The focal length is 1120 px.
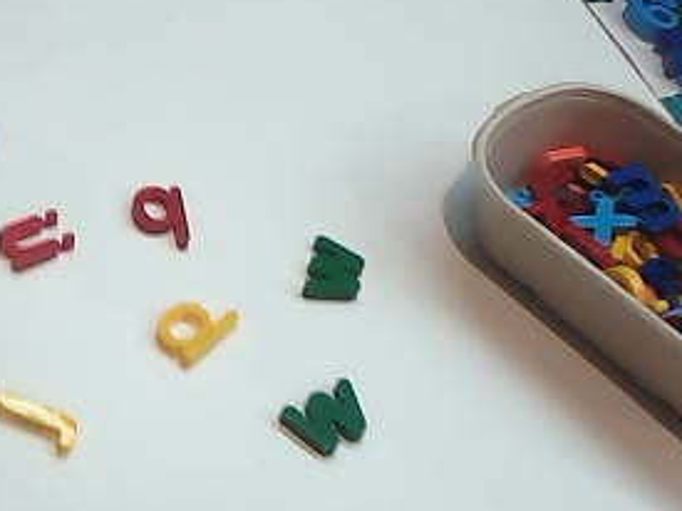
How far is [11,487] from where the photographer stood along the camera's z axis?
1.265ft

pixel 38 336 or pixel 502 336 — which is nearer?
pixel 38 336

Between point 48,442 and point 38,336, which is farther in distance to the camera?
point 38,336

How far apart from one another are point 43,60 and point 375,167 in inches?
6.58

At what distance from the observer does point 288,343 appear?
0.456 m

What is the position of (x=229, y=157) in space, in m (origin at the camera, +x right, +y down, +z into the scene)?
(-0.051, -0.045, 0.516)

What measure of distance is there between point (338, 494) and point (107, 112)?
0.208 meters

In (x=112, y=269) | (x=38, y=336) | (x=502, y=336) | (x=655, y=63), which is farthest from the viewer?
(x=655, y=63)

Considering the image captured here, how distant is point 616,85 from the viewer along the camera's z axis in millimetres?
625

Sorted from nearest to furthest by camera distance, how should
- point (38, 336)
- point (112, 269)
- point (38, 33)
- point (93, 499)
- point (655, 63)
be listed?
point (93, 499), point (38, 336), point (112, 269), point (38, 33), point (655, 63)

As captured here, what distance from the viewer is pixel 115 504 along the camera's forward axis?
392mm

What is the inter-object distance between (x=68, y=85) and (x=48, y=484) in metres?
0.207

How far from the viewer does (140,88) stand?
530 mm

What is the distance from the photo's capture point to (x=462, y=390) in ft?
1.521

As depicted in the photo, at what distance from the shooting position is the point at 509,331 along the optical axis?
1.610 ft

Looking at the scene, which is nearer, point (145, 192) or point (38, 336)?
point (38, 336)

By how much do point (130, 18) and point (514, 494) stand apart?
0.295 m

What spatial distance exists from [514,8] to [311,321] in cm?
27.1

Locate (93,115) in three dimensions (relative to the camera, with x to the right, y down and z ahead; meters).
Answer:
(-0.114, -0.064, 0.510)

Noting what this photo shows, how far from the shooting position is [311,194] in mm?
513

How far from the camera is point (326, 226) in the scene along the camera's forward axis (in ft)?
1.647

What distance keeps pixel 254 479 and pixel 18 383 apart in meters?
0.093

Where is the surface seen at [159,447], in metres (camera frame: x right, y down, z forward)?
(-0.066, 0.070, 0.411)
